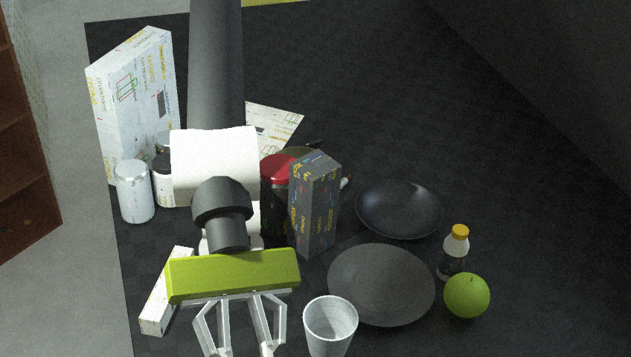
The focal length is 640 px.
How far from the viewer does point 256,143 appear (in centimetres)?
75.5

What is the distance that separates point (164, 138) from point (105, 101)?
157 mm

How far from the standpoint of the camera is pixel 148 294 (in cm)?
114.9

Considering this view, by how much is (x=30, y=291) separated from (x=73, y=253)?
0.19 meters

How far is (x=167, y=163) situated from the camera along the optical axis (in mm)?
1269

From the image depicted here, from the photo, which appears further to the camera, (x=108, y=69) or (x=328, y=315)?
(x=108, y=69)

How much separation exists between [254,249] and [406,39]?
1.01 meters

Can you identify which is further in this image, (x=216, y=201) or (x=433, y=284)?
(x=433, y=284)

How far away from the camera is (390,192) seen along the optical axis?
4.517 ft

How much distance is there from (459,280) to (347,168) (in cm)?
43.1

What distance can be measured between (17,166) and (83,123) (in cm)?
65.7

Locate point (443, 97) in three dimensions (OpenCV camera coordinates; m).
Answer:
(0.344, -0.216, 1.705)

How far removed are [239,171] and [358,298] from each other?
0.50 meters

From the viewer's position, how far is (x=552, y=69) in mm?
1602

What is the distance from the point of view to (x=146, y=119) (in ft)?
4.37

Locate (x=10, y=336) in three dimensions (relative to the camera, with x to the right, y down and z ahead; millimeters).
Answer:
(-928, 480, 1933)

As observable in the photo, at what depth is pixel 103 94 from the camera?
47.54 inches

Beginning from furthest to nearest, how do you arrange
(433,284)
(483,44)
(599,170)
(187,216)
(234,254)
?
(483,44)
(599,170)
(187,216)
(433,284)
(234,254)

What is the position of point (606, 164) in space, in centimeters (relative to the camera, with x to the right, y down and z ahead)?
(67.7, -3.2, 148.0)

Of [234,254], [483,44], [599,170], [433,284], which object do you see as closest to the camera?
[234,254]

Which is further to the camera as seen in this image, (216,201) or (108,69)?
(108,69)

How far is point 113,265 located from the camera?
2168mm

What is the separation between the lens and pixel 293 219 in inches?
47.50
